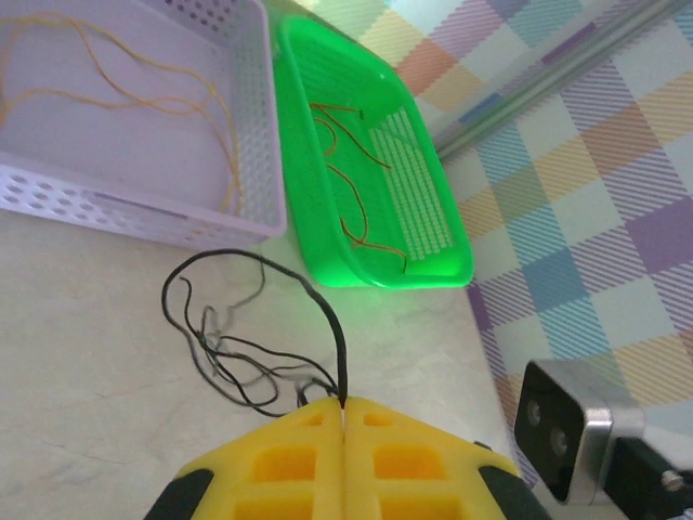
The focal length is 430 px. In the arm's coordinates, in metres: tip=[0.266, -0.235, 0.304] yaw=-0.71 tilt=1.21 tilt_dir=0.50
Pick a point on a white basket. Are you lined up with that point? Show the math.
White basket: at (138, 172)
Where the gripper would land if lowered straight down: (32, 511)
Offset right in the picture ≈ -0.015 m, after correcting for the viewing angle (in raw pixels, the point is right of the landing spot)
Offset up in the picture ≈ 0.277 m
Picture right, in the arm's axes = (cos(yaw), sin(yaw)) = (cos(-0.71), sin(-0.71)) = (0.758, -0.652)
Picture up, in the arm's axes = (-sin(yaw), cos(yaw)) = (0.652, 0.758)
Move = offset right * picture right + offset up * picture up = -0.015 * (0.758, -0.652) + 0.277 * (0.652, 0.758) = (0.169, 0.220) m
New position = tip + move = (0.266, -0.235) + (0.169, 0.220) = (0.435, -0.015) m
Distance to move = sqrt(0.169^2 + 0.220^2) = 0.277 m
Lined up (within 0.02 m)? 0.277 >= 0.02, so no
